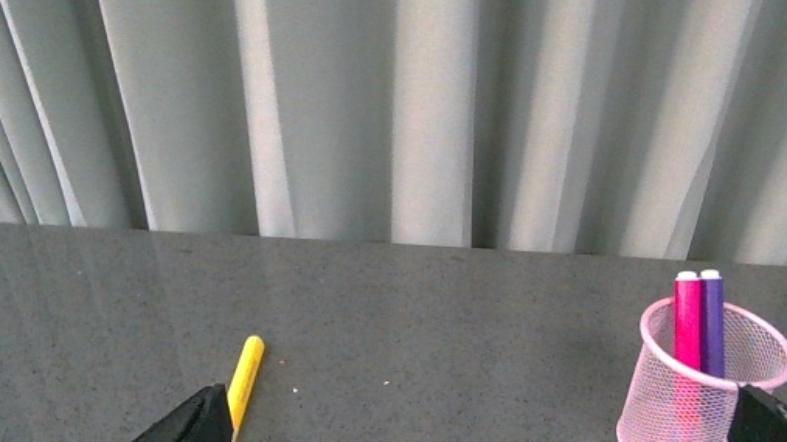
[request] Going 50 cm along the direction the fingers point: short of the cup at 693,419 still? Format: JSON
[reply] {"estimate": false}
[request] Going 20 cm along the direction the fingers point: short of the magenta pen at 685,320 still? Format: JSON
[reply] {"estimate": true}
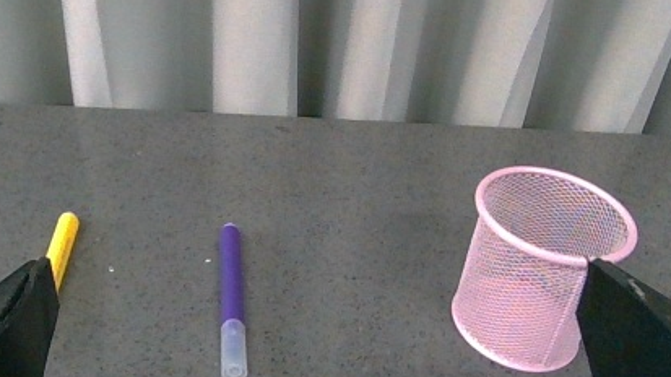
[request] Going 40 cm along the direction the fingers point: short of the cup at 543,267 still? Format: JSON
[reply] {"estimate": false}
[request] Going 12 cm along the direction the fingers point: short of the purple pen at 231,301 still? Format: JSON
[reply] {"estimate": true}
